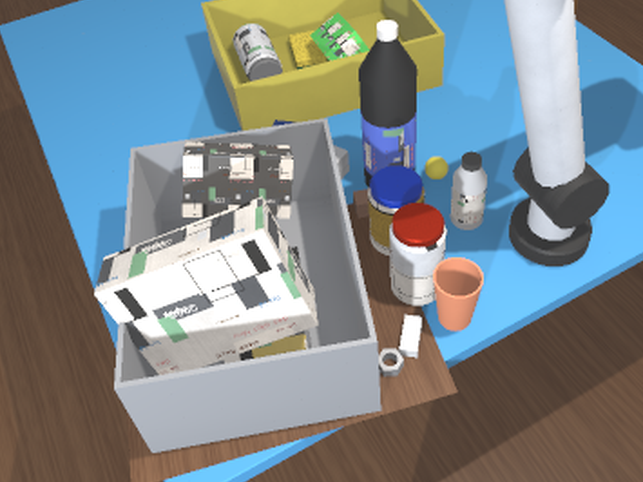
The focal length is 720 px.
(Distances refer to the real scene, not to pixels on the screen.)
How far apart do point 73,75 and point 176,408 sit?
89.4 centimetres

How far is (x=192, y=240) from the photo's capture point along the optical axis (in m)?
0.860

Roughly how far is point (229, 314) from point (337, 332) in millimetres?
208

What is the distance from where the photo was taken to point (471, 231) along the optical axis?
1146 millimetres

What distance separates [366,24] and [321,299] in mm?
722

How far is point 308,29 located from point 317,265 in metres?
0.644

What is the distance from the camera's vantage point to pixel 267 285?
87.1 centimetres

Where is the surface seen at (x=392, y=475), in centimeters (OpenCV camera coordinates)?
(14.9, 48.9, 155.2)

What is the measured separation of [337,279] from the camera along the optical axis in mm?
1104

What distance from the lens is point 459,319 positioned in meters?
1.005

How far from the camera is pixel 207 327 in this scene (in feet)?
2.966

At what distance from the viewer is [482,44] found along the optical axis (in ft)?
4.777

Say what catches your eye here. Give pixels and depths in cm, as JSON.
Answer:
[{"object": "jar", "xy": [256, 53], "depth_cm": 137.4}, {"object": "box", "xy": [236, 178], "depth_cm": 103.7}]

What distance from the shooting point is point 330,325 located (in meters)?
1.054

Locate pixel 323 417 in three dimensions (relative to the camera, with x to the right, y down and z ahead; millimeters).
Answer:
(3, 228, 958)
